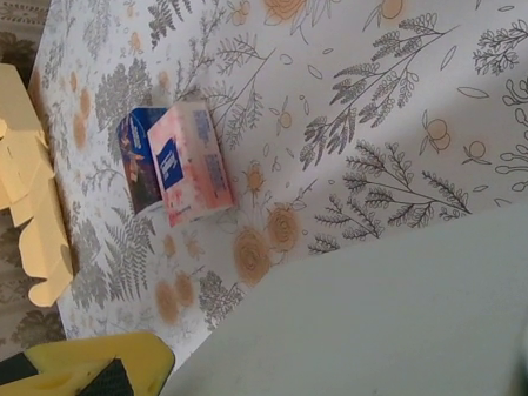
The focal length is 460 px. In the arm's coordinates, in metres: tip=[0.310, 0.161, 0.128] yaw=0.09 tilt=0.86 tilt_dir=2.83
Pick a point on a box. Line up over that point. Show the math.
Box: pixel (393, 320)
Going straight down, the gripper lands at: (402, 340)
Offset right in the image: about -0.011 m
Offset up in the image: about 0.000 m
Image right, in the arm's axes = (cos(yaw), sin(yaw)) = (cos(0.09), sin(0.09)) = (0.996, 0.090)
Image up, in the arm's axes = (-sin(yaw), cos(yaw)) = (-0.090, 0.996)
Move = offset right * image right + offset up * image up = -0.011 * (0.996, 0.090) + 0.000 * (-0.090, 0.996) = (-0.011, -0.001) m
New position = tip + move = (0.310, 0.161) + (-0.011, -0.001) = (0.299, 0.160) m
Distance to move = sqrt((-0.011)^2 + (-0.001)^2) = 0.011 m
Lined up to begin with (within 0.02 m)? 0.011 < 0.02, so yes
